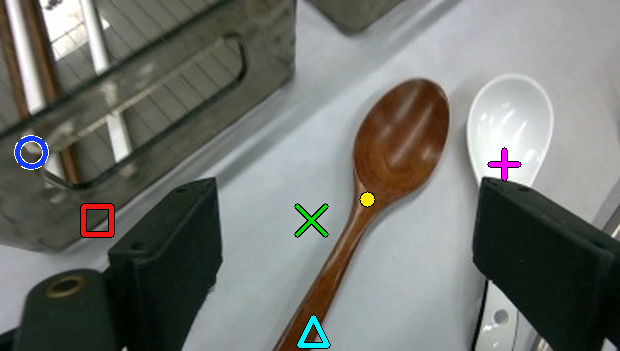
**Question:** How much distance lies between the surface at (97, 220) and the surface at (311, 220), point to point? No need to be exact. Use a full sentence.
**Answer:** From the surface at (97, 220) to the surface at (311, 220) it is 0.10 metres.

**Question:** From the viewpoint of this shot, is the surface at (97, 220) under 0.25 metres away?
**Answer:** yes

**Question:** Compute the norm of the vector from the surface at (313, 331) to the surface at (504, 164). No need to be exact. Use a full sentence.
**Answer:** Taking depth into account, the surface at (313, 331) and the surface at (504, 164) are 0.12 metres apart.

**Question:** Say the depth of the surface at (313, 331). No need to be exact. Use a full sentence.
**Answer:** The surface at (313, 331) sits 0.16 metres from the camera.

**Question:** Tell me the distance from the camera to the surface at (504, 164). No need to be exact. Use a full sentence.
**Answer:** The surface at (504, 164) appears at a camera distance of 0.18 metres.

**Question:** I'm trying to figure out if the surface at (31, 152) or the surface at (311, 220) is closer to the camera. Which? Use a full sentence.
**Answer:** When the surface at (31, 152) and the surface at (311, 220) are compared by distance to the camera, the closer is the surface at (31, 152).

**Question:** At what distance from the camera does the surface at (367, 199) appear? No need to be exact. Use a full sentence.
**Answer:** The depth of the surface at (367, 199) is 0.17 metres.

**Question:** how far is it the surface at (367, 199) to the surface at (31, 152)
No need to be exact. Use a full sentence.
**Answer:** The real-world distance between the surface at (367, 199) and the surface at (31, 152) is approximately 0.13 metres.

